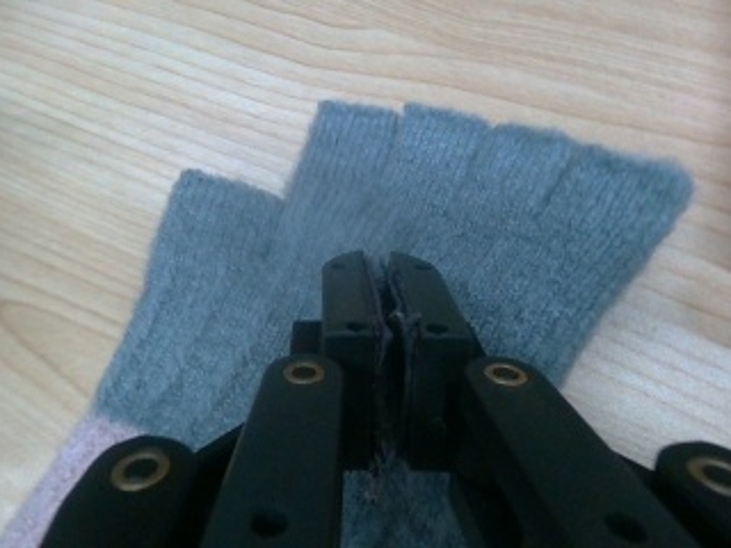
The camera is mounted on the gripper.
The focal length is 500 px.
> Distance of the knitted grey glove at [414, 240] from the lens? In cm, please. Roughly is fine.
The depth is 10 centimetres.
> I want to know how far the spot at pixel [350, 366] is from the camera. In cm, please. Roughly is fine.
About 7 centimetres.
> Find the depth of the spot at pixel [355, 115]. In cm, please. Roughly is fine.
Somewhere near 15 centimetres.
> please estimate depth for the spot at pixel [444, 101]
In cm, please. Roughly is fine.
Close to 15 centimetres.
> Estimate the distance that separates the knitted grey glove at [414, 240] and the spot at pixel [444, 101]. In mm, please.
67 millimetres
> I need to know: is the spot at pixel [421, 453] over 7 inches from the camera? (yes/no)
No.
